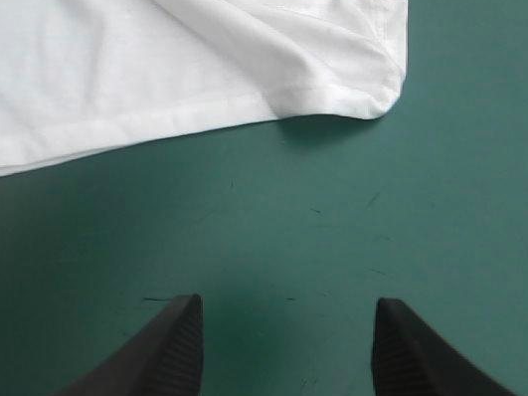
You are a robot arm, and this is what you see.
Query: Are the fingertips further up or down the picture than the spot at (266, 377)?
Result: up
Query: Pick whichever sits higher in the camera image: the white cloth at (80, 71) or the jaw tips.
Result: the white cloth at (80, 71)
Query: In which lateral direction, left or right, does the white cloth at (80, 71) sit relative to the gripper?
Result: left
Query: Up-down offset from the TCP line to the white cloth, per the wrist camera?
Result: up by 4.1 centimeters
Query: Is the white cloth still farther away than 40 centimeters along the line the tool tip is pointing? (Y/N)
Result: N
